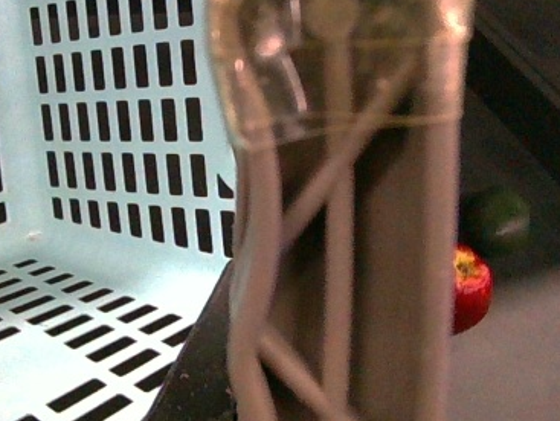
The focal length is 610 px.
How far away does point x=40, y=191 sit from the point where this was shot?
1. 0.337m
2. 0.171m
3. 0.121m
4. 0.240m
1
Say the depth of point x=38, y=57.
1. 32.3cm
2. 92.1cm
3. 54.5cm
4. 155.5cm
1
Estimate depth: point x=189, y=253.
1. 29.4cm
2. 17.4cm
1
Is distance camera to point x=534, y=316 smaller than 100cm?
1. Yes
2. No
1
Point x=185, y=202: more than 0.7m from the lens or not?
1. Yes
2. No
2
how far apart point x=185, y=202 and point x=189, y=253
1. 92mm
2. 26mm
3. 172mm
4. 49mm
2
